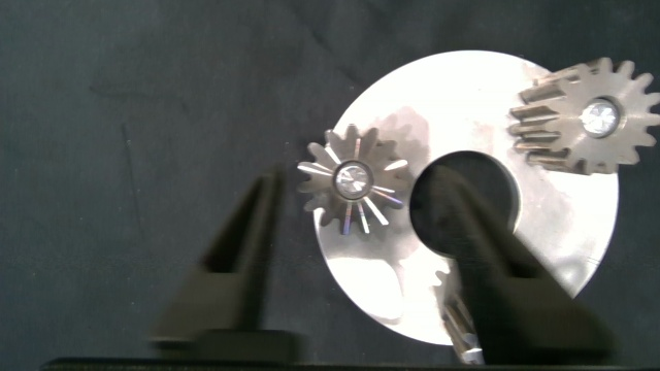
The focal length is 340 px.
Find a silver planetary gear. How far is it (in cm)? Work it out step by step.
Position in the image: (585, 119)
Edges: (584, 64), (584, 173)
Span in pixels = 173 − 64 = 109 px
Real span ≈ 4.2 cm
Depth = focal length × real span / span in pixels = 340 × 4.2 / 109 = 13.1 cm
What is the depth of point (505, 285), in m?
0.077
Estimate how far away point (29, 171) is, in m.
0.166
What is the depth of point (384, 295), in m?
0.159
